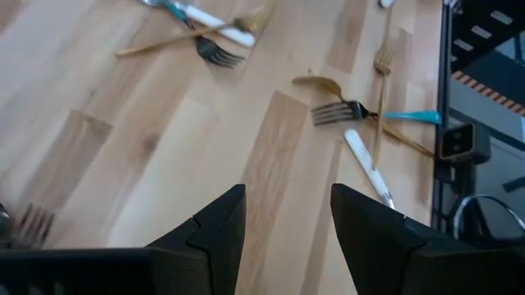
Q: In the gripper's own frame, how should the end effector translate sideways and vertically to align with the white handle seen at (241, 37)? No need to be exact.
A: left: 2 inches; up: 3 inches
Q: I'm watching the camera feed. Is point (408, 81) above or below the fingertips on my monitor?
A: above
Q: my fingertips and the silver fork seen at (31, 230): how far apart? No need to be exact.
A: 9 inches
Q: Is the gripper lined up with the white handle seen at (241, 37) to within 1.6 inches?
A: no
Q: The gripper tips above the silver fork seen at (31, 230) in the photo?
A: yes
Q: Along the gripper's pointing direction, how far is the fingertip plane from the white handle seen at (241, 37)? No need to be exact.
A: 10 inches
